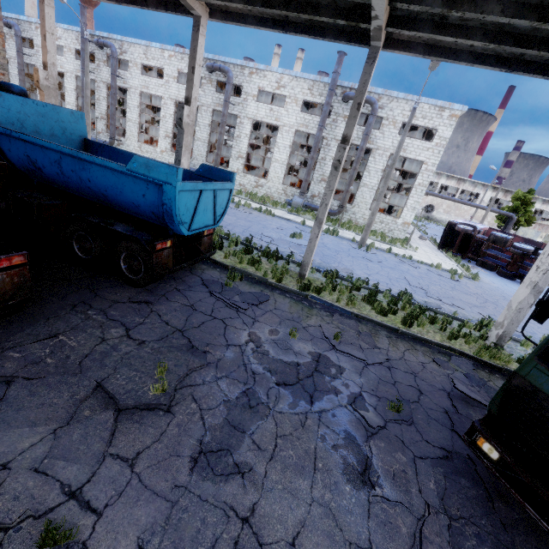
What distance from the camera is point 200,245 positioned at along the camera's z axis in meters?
8.70

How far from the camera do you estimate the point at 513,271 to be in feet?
71.2

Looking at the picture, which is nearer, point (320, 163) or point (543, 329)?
point (543, 329)

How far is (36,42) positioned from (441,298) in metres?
48.9

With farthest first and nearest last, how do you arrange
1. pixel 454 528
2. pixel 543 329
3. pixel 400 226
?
1. pixel 400 226
2. pixel 543 329
3. pixel 454 528

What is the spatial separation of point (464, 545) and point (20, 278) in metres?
7.81

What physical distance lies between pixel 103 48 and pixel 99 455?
4058 cm

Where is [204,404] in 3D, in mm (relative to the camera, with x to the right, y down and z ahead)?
(-1163, 2162, 4566)

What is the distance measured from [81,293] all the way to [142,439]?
4178mm

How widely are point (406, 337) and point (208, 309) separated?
19.8ft

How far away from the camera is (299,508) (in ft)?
11.6

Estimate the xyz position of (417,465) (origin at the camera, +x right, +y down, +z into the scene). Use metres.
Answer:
(2.36, 3.15, 4.53)

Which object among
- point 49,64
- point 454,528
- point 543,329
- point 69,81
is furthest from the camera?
point 69,81

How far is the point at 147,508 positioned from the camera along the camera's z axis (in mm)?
3148

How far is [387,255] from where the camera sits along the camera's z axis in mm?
18516

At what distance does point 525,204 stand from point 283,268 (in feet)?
161

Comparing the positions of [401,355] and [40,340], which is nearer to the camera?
[40,340]

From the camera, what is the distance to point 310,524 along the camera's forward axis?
340 centimetres

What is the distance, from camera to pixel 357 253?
1683 centimetres

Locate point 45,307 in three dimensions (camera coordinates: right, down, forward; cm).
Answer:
(-476, 69, 571)

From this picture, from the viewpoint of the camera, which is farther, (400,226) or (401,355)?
(400,226)

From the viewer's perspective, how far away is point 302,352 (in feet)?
21.3

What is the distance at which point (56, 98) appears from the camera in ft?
40.0
